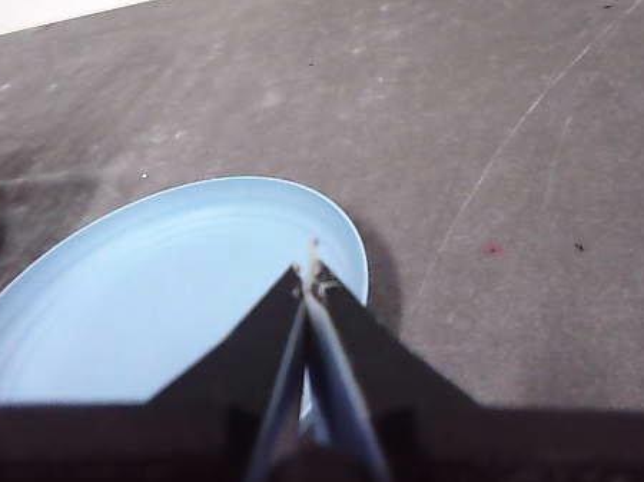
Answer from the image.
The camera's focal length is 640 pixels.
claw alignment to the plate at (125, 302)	Left: 9 cm; down: 12 cm.
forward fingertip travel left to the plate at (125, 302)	17 cm.
